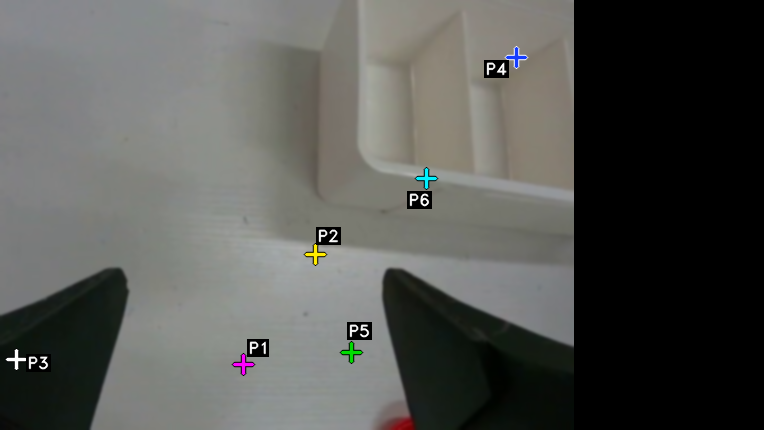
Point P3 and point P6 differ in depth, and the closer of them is point P3.
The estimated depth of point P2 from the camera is 11.8 inches.
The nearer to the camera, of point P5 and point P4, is point P5.
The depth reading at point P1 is 10.6 inches.
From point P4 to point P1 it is 11.9 inches.
